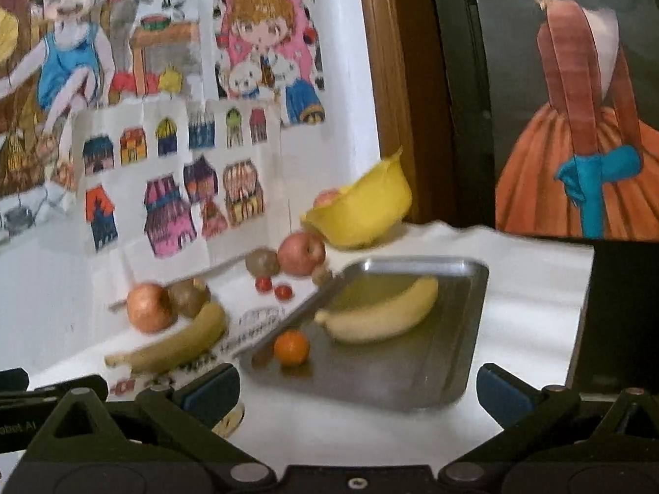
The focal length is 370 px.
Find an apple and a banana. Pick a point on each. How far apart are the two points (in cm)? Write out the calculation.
Apple: at (300, 253), depth ≈ 53.0 cm
Banana: at (384, 320), depth ≈ 36.2 cm
Difference in the image plane ≈ 13.4 cm
Depth difference = 53.0 - 36.2 = 16.8 cm
Distance = √(difference in the image plane² + depth difference²) = √(13.4² + 16.8²) = 21.5 cm
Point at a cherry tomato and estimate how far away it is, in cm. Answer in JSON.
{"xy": [284, 293], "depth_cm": 47.7}
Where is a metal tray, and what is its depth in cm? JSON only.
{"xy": [420, 368], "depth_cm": 31.7}
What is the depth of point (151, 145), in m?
0.428
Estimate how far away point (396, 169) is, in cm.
59.1
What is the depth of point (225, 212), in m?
0.546
